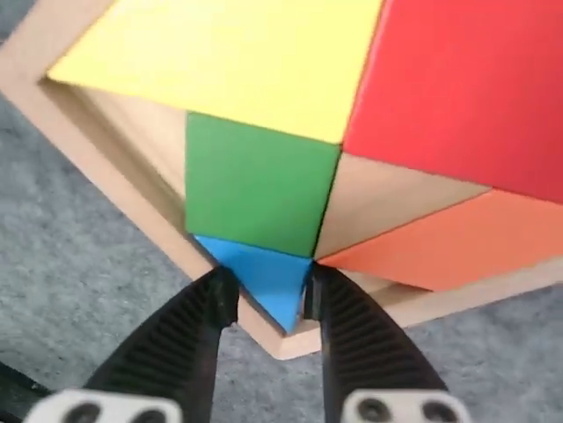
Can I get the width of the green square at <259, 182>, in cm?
Maybe 4.1 cm.
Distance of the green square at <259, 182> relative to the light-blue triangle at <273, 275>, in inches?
Around 1.5 in.
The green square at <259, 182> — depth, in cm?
11.3 cm from the camera.
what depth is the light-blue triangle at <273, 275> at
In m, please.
That's 0.136 m.
